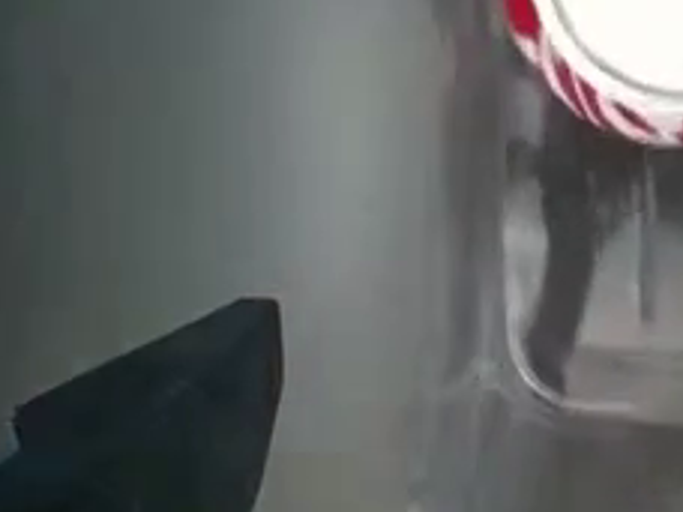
**Looking at this photo, what's the depth of the surface at (121, 486)?**
Estimated at 77 mm.

**does the camera sit more than 540 mm from the surface at (501, 342)
(Y/N)**
N

**What is the distance between the camera and the surface at (582, 435)?**
Roughly 302 mm.

